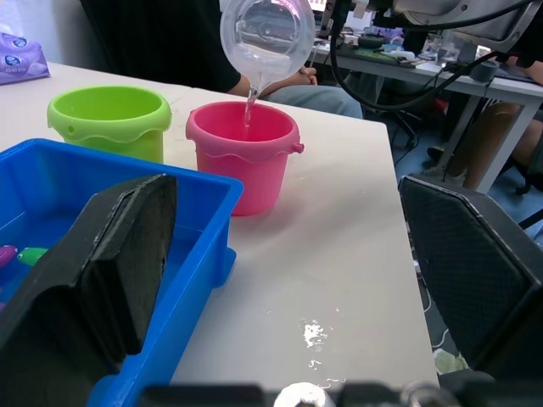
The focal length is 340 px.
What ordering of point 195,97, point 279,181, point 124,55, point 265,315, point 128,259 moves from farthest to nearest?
1. point 124,55
2. point 195,97
3. point 279,181
4. point 265,315
5. point 128,259

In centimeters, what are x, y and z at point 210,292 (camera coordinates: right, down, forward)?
(-4.8, 7.1, 26.6)

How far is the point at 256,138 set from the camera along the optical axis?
390 millimetres

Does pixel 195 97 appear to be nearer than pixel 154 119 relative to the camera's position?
No

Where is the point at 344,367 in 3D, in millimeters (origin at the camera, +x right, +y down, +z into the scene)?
(51, 114, 228)

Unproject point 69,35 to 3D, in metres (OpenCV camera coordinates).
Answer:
(-0.502, -0.417, 0.821)

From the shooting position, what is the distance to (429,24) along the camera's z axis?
0.957 ft

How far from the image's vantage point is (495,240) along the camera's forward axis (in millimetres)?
62

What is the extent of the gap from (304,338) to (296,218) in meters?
0.145

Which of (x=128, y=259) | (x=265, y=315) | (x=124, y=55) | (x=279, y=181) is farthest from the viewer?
(x=124, y=55)

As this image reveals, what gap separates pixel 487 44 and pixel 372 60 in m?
0.826

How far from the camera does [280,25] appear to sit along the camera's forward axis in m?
0.313

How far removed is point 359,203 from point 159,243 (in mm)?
346

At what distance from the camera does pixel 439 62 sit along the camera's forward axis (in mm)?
1081

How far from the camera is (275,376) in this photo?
21.7cm

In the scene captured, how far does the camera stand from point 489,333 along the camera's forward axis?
62mm

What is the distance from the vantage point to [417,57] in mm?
1120

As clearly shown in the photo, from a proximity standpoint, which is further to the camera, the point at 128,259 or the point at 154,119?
the point at 154,119

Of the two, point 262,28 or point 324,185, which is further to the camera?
point 324,185

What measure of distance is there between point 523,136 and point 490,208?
1501 mm

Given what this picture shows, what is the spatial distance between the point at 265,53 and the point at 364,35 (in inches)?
42.50

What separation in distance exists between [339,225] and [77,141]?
26.7 cm

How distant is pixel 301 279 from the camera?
29.1 centimetres
